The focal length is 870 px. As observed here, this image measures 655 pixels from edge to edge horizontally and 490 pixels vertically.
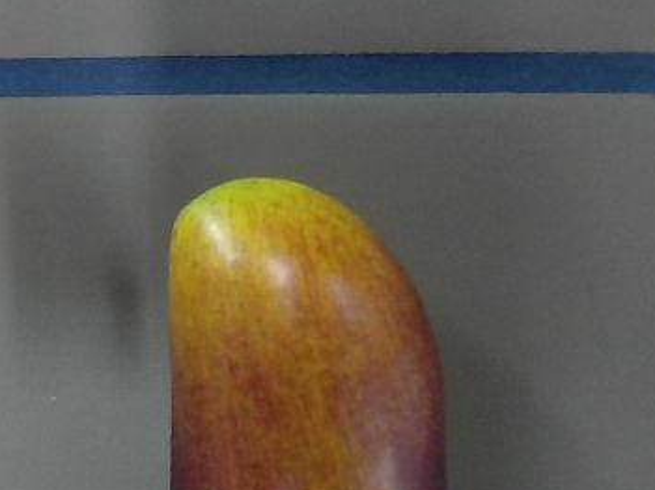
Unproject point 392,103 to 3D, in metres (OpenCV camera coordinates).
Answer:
(0.016, -0.036, 0.224)

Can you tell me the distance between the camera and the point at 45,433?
231 mm

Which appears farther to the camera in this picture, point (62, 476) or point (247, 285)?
point (62, 476)

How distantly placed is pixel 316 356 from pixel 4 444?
0.107 metres

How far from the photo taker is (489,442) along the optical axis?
0.781 ft

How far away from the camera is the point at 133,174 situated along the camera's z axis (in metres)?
0.223

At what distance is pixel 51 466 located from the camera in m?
0.232

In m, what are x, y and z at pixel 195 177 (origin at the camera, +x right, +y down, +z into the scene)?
(-0.034, -0.017, 0.224)

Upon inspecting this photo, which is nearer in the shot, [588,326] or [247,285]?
[247,285]

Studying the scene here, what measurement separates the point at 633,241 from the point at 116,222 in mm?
134

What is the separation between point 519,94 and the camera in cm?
22.5

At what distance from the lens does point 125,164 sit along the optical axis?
0.222 m

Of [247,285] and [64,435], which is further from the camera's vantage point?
[64,435]

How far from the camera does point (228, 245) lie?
7.13 inches

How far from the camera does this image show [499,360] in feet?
0.771

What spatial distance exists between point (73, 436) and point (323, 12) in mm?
130

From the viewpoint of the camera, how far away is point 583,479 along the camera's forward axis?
0.241 meters

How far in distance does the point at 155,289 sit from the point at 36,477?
6.3 cm

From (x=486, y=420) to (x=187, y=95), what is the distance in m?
0.116

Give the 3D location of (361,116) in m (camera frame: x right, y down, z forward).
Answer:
(0.008, -0.033, 0.224)

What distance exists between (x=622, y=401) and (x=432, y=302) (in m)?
0.058
